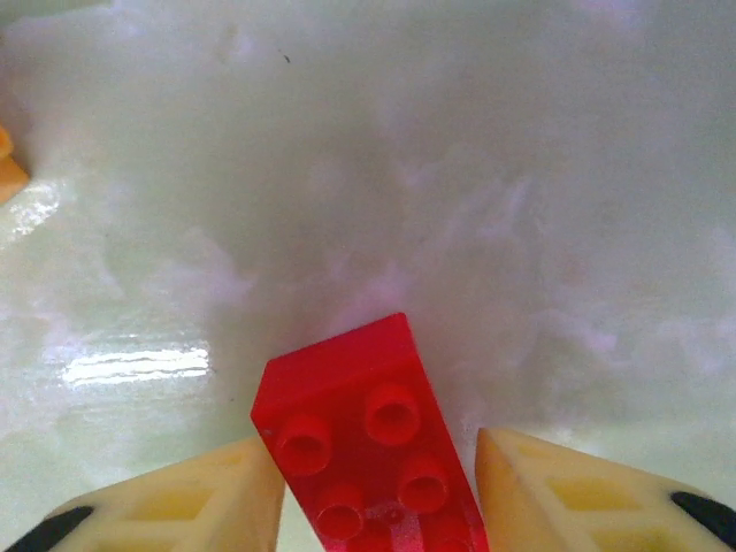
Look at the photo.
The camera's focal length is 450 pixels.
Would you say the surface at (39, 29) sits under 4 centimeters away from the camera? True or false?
false
